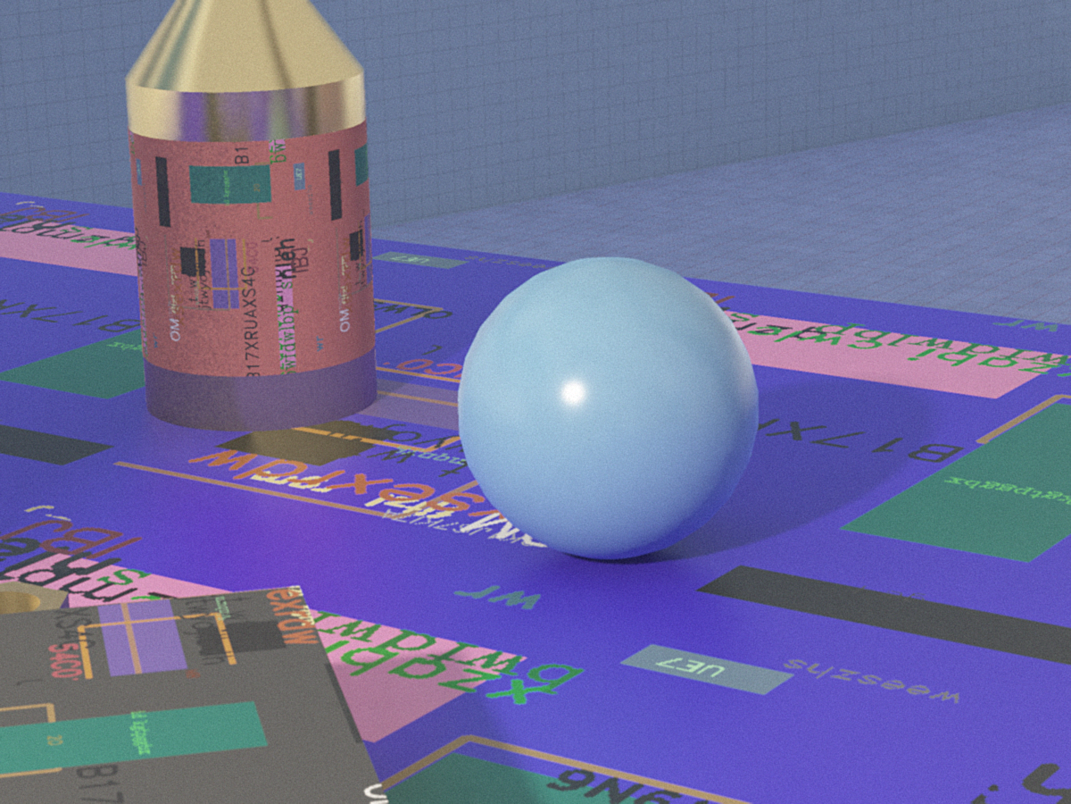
What depth does the camera see pixel column 414, row 381 at in centimeters? Return JSON.
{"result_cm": 75.0}

what depth is the ball at column 608, row 407 at
(in centimeters) Return JSON.
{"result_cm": 56.3}

what is distance between pixel column 214, row 10 and pixel column 368, row 717
(in centimeters) Return JSON.
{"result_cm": 24.4}

depth of pixel column 353, row 362
(in centimeters) Return JSON.
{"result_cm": 71.6}

In the actual world, pixel column 918, row 286 is how far from the ball at column 608, row 407 in centimeters? Return JSON.
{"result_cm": 312.3}

i need the depth for pixel column 368, row 717
(in centimeters) Return JSON.
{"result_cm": 51.4}

